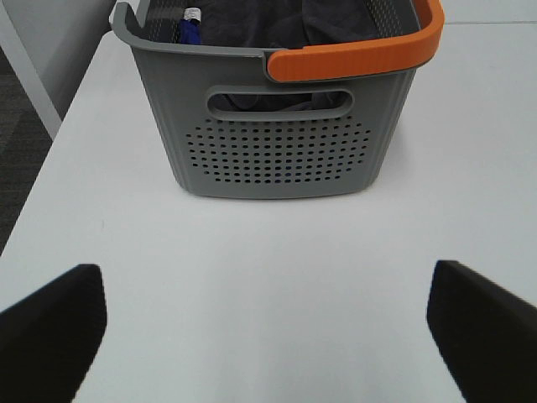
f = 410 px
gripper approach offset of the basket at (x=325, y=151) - 27.2 centimeters
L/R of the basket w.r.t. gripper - right
